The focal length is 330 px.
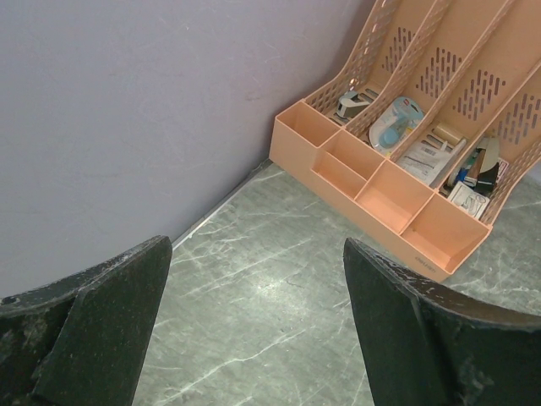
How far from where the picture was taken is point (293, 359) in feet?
1.28

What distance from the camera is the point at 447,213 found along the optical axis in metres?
0.45

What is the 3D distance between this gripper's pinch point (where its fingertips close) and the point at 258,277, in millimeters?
303

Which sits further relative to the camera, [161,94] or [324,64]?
[324,64]

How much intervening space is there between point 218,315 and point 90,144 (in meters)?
0.25

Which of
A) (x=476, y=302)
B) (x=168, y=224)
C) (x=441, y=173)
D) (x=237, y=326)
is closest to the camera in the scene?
(x=476, y=302)

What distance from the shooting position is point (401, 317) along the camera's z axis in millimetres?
96

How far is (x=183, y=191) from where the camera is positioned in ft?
1.39

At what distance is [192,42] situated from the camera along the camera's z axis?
0.29m

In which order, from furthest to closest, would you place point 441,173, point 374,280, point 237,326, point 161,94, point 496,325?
point 441,173, point 237,326, point 161,94, point 374,280, point 496,325

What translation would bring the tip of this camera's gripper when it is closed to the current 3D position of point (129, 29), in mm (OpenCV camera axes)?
(-102, -146, 88)

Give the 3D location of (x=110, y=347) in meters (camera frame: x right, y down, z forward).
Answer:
(-0.043, 0.038, 0.089)

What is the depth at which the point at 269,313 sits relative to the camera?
0.42 m

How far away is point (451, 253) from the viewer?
18.90 inches

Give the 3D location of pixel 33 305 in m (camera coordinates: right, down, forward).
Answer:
(-0.047, 0.020, 0.065)

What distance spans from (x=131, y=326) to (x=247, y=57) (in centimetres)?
33.4

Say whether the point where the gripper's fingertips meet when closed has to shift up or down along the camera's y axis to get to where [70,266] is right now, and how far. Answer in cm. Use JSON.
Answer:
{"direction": "down", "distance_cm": 4.4}

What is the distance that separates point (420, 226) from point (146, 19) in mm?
440

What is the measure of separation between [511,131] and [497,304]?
0.31 metres

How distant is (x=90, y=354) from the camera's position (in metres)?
0.08

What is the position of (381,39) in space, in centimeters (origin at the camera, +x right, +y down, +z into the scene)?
(20.8, -30.8, 61.0)

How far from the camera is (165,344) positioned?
38.2 centimetres

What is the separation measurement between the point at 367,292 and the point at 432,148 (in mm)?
569

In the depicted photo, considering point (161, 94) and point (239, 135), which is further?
point (239, 135)

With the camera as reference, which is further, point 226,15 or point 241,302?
point 241,302

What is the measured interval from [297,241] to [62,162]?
1.027 feet

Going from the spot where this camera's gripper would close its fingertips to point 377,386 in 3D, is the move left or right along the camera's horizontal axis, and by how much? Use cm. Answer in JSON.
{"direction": "right", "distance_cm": 3.5}
